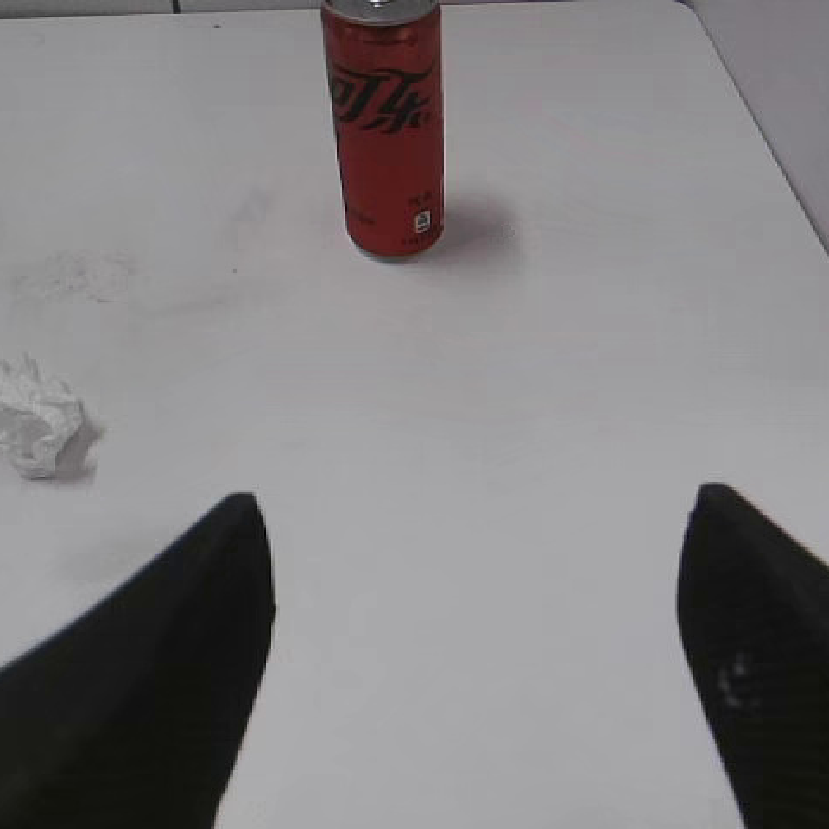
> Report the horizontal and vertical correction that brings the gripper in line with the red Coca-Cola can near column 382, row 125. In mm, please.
Left by 42 mm, then up by 17 mm.
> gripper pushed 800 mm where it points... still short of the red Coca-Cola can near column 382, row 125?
No.
